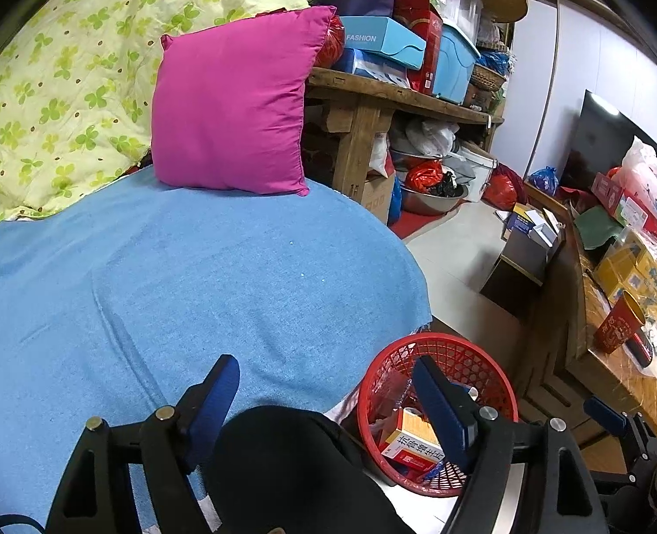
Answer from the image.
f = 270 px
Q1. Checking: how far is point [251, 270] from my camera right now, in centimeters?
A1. 33.8

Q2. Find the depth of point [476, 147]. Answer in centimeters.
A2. 156.5

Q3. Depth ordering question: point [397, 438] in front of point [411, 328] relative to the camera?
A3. yes

